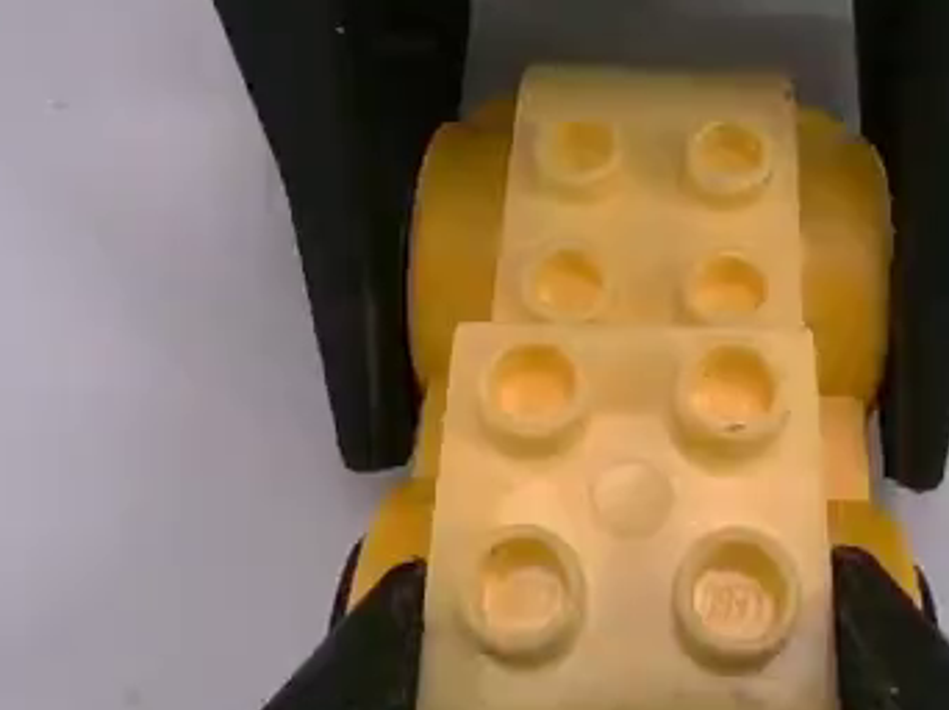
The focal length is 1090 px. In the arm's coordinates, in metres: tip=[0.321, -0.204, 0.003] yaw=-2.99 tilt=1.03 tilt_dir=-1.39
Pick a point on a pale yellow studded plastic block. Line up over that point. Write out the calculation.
Pale yellow studded plastic block: pixel (622, 689)
Spot straight below the gripper: (631, 614)
Error right in the picture ≈ 0.000 m
Error up in the picture ≈ -0.008 m
Picture right, in the arm's axes = (cos(yaw), sin(yaw)) = (cos(-2.99), sin(-2.99)) = (-0.989, -0.151)
Picture up, in the arm's axes = (-sin(yaw), cos(yaw)) = (0.151, -0.989)
Move = error right × picture right + error up × picture up = 0.000 × (-0.989, -0.151) + (-0.008) × (0.151, -0.989) = (-0.001, 0.008) m
New position = tip + move = (0.321, -0.204) + (-0.001, 0.008) = (0.320, -0.196) m
Length of the move = √((-0.001)² + 0.008²) = 0.008 m
Lined up before moving (within 0.02 m)? 0.008 < 0.02, so yes
